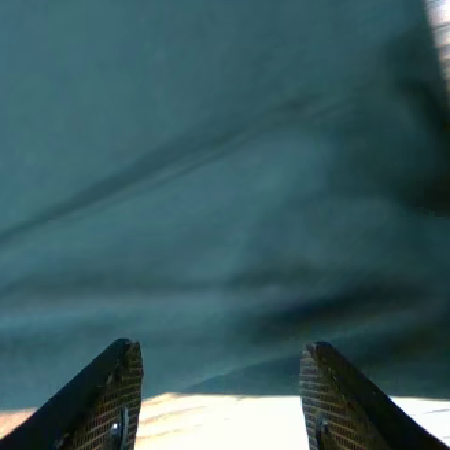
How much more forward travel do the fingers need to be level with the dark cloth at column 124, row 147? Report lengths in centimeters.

roughly 8.4 cm

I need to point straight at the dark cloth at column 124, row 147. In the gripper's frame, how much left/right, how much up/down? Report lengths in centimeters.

left by 3.5 cm / up by 2.1 cm

